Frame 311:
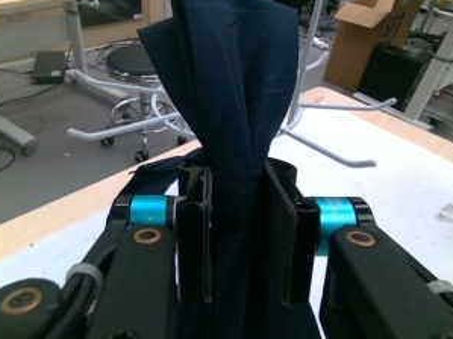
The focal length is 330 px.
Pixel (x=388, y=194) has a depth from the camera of 49 cm.
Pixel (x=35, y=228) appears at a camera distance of 38 cm.
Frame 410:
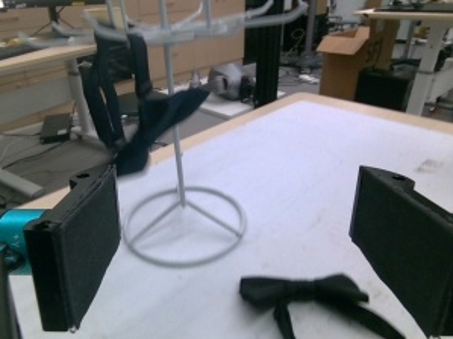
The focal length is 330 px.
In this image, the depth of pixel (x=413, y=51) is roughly 383 cm.
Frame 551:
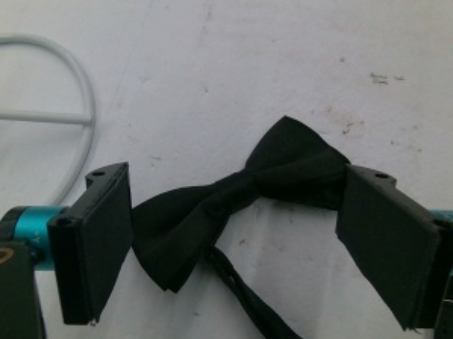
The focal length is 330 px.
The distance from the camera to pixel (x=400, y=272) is 8 cm.
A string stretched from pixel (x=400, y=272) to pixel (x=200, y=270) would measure 9 cm.
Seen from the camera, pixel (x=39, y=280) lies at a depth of 15 cm.
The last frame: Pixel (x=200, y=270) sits 15 cm from the camera.
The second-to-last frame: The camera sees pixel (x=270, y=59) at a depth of 170 cm.
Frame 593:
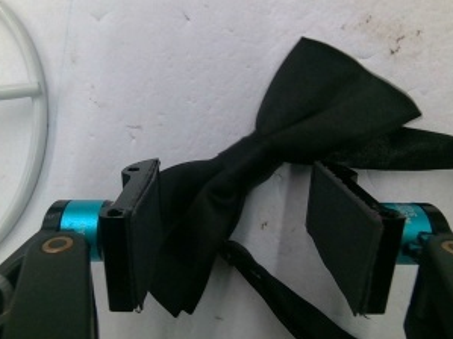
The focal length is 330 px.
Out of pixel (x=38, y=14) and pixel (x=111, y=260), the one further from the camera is pixel (x=38, y=14).
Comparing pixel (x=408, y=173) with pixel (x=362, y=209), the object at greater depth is pixel (x=408, y=173).
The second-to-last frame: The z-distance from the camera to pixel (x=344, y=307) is 14 cm.
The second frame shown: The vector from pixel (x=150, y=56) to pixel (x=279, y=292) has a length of 277 cm.
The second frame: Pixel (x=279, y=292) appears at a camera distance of 26 cm.
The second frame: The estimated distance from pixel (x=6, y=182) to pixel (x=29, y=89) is 49 cm.
